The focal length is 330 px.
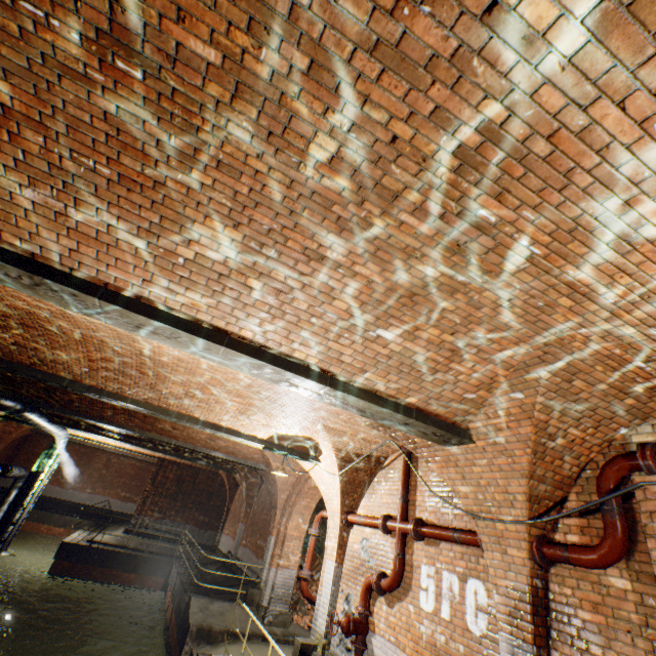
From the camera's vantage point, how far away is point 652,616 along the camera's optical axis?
3.18 metres

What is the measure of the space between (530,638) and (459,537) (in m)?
1.43

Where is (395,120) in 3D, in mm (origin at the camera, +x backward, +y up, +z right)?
(-1720, 1088, 352)

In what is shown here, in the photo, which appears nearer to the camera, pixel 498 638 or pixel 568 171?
pixel 568 171

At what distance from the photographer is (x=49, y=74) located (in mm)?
1881

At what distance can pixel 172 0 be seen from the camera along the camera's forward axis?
4.89 ft

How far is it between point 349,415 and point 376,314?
3499 mm

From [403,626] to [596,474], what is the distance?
166 inches

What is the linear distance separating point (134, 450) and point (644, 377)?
74.3 feet

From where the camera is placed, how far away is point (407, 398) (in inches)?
162

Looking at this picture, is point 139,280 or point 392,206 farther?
point 139,280

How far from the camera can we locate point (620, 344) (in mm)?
2877

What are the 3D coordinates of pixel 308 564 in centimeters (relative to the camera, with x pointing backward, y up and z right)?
(-903, -651, -55)

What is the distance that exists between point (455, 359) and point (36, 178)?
3.93 m

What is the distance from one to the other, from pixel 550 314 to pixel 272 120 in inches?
101

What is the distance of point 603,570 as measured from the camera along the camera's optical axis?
11.9 ft

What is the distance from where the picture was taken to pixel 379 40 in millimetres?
1446

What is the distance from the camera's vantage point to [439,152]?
181 centimetres

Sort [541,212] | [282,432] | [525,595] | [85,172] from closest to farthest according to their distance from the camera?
[541,212] < [85,172] < [525,595] < [282,432]

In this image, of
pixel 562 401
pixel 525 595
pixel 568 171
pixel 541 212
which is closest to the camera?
pixel 568 171

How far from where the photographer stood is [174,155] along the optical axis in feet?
7.07

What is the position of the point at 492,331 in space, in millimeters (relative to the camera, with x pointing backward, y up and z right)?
(-3053, -33, 1531)
